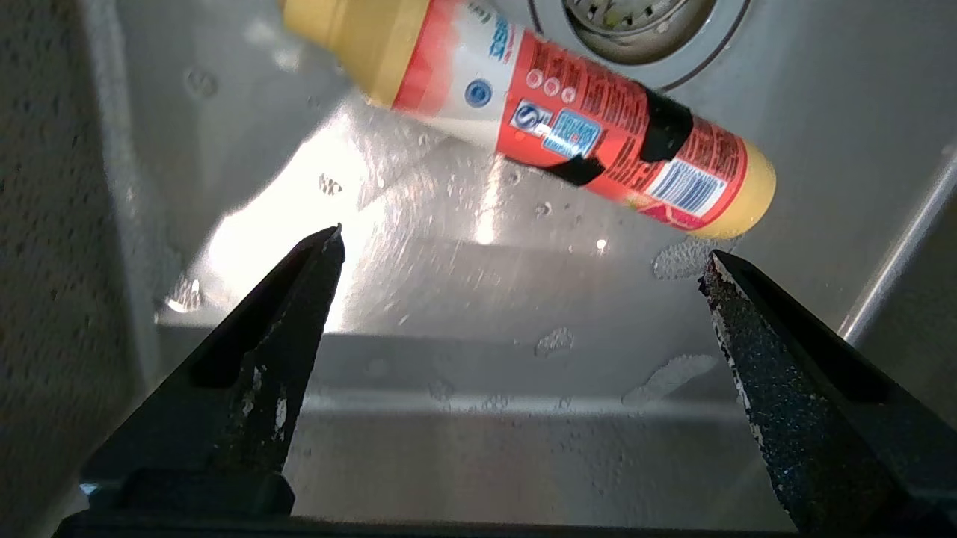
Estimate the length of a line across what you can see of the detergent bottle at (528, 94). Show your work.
Actual span ~ 4.9 cm
Endpoints: (503, 155), (550, 42)
Span in pixels = sqrt((550 - 503)**2 + (155 - 42)**2) = 122 px
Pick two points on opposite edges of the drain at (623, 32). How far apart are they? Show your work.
Actual span ~ 6.8 cm
Endpoints: (574, 32), (697, 32)
Span in pixels = 697 - 574 = 123 px
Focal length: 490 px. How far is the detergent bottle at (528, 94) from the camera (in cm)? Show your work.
Distance from the camera = focal length * actual span / span in pixels = 490 * 4.9 / 122 = 19.7 cm
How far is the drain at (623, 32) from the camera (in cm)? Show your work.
Distance from the camera = focal length * actual span / span in pixels = 490 * 6.8 / 123 = 27.1 cm
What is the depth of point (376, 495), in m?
0.265
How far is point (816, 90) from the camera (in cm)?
29.5
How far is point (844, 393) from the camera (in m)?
0.089
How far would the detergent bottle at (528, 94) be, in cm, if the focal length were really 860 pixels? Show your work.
Distance from the camera = focal length * actual span / span in pixels = 860 * 4.9 / 122 = 34.5 cm
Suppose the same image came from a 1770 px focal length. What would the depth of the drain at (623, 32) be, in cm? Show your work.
Distance from the camera = focal length * actual span / span in pixels = 1770 * 6.8 / 123 = 97.9 cm
